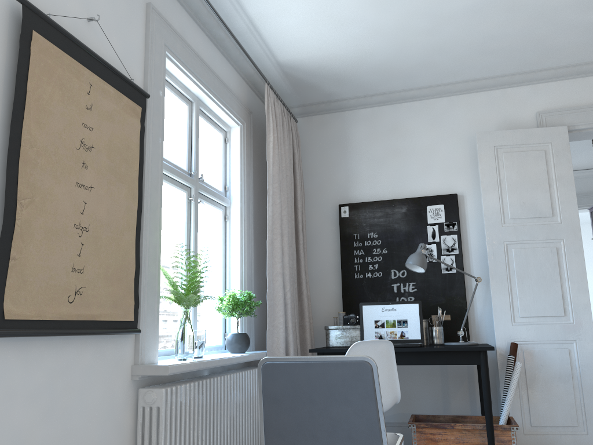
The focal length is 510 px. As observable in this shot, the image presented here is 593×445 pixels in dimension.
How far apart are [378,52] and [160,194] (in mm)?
2015

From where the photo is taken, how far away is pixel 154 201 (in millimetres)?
2502

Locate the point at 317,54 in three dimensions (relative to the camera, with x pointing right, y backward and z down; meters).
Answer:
(0.15, -3.68, -1.27)

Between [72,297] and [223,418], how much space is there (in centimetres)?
124

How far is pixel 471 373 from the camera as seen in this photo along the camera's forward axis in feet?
12.6

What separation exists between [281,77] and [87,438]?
293 centimetres

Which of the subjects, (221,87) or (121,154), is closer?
(121,154)

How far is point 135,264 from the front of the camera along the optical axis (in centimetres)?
228

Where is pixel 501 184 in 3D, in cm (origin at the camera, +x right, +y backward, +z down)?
(154, -386, -36)

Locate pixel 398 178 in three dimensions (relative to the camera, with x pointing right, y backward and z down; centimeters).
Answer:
(84, -424, -44)

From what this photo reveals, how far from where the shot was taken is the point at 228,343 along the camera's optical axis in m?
3.18

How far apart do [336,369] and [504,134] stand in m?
2.88

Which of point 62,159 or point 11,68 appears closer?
point 11,68

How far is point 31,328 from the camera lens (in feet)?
5.53

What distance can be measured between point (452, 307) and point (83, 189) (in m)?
2.86

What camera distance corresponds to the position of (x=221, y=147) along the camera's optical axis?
12.0ft

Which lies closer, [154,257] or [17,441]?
[17,441]

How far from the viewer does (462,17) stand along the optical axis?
3.28 meters

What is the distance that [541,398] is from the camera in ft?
11.6

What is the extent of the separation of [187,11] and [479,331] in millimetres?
2992

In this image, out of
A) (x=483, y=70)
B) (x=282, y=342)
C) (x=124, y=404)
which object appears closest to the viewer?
(x=124, y=404)

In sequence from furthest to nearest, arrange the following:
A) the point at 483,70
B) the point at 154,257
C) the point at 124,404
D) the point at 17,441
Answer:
1. the point at 483,70
2. the point at 154,257
3. the point at 124,404
4. the point at 17,441

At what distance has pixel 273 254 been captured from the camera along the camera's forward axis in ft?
11.7
